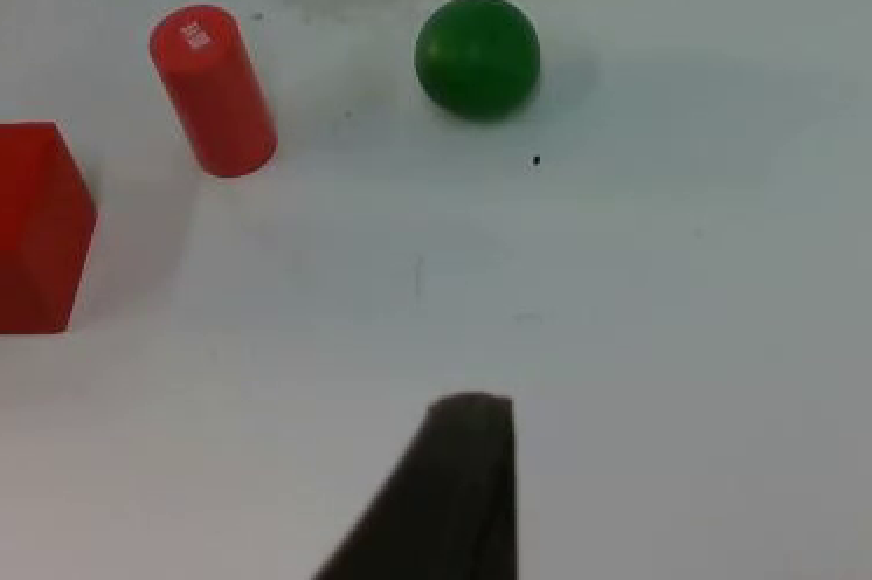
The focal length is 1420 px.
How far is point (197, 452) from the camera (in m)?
0.429
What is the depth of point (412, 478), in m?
0.097
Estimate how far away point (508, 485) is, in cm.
9.9
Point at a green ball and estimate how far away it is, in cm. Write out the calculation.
Position in the image: (475, 45)
Endpoints: (414, 58), (538, 58)
Size in the image = 538 − 414 = 124 px
Physical size ≈ 4.3 cm
Depth = focal length × physical size / size in the image = 1420 × 4.3 / 124 = 49.2 cm
